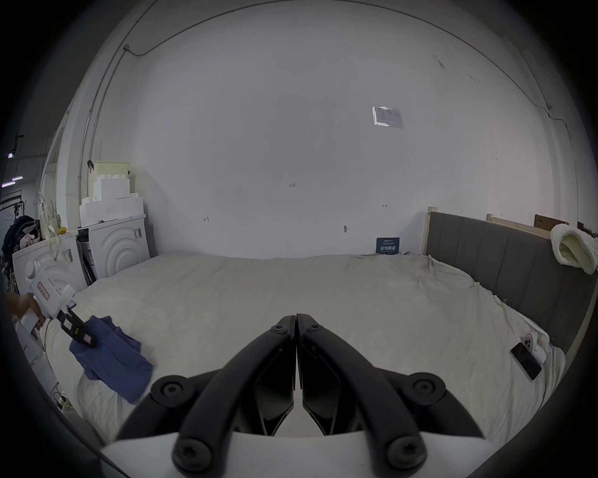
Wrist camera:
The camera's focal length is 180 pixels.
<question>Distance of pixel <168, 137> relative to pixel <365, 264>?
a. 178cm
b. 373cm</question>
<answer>a.</answer>
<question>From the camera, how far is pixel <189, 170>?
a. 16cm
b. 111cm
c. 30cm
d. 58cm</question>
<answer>b.</answer>
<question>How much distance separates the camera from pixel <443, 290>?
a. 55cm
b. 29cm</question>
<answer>a.</answer>
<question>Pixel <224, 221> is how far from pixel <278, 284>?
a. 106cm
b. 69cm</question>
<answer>b.</answer>
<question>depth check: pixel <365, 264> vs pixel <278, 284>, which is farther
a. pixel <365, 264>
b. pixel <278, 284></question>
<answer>a.</answer>
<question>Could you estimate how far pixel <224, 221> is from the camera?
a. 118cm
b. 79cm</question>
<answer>a.</answer>
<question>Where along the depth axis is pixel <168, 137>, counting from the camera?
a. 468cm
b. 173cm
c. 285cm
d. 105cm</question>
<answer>d.</answer>
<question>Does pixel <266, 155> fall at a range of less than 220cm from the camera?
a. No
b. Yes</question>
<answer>b.</answer>
